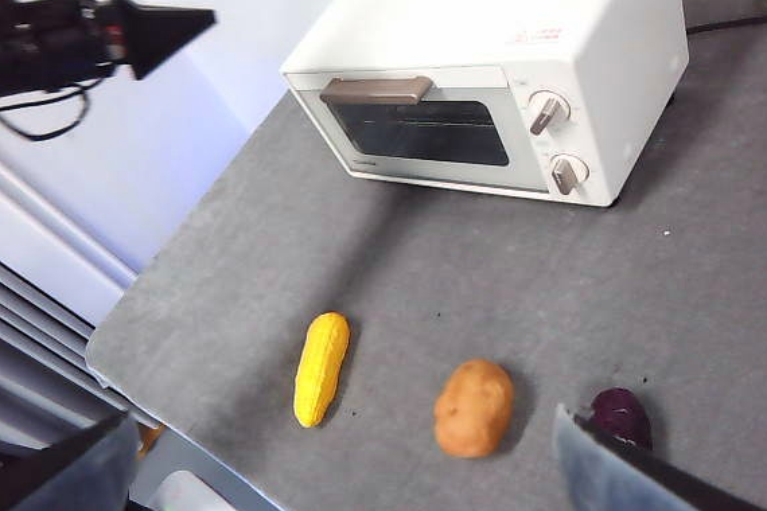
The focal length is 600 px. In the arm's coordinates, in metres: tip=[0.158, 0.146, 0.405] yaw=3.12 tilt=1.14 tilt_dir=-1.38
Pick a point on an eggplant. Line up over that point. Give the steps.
Eggplant: pixel (621, 416)
Where the gripper would land: below the picture
Offset right in the picture: about 0.068 m
Offset up in the picture: about 0.176 m
Picture right, in the arm's axes = (cos(yaw), sin(yaw)) = (cos(3.12), sin(3.12)) = (-1.000, 0.022)
Picture up, in the arm's axes = (-sin(yaw), cos(yaw)) = (-0.022, -1.000)
Move = offset right * picture right + offset up * picture up = 0.068 * (-1.000, 0.022) + 0.176 * (-0.022, -1.000) = (-0.072, -0.175) m
New position = tip + move = (0.158, 0.146) + (-0.072, -0.175) = (0.086, -0.029) m
Distance to move = sqrt((-0.072)^2 + (-0.175)^2) = 0.189 m
Lined up before moving (within 0.02 m)? 0.189 >= 0.02, so no
